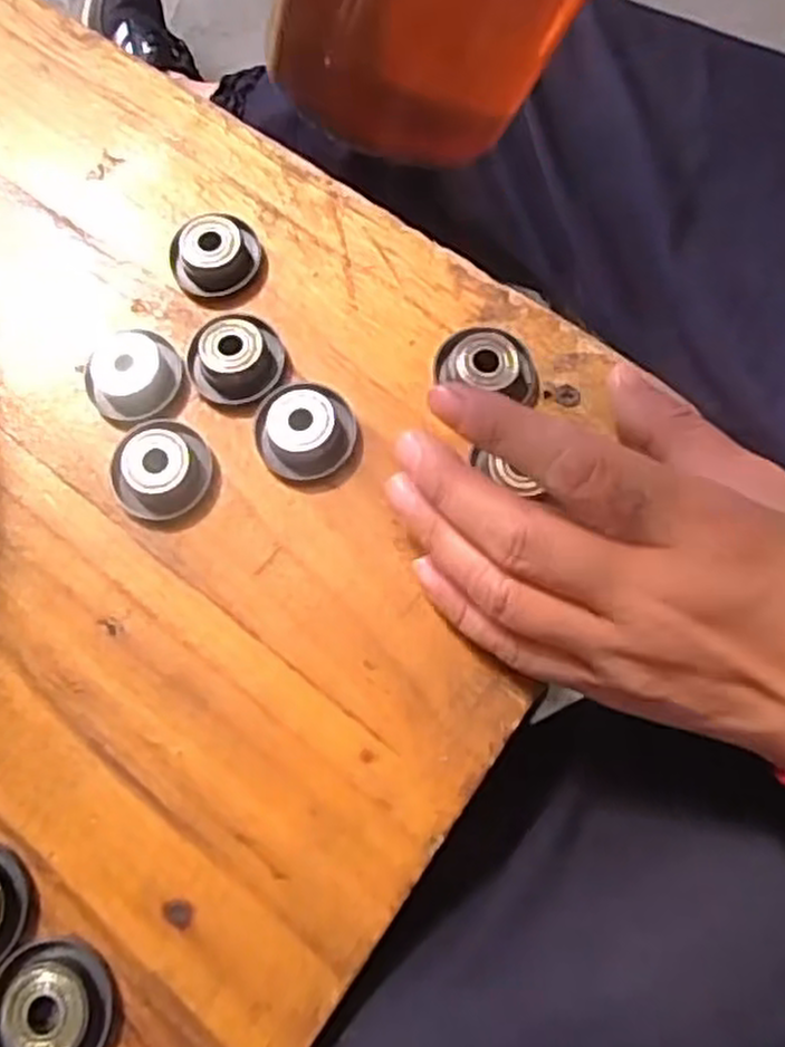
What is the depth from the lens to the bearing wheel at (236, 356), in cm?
28.6
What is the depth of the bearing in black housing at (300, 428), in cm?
27.7
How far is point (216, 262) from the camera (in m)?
0.296
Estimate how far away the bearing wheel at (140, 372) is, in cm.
28.7
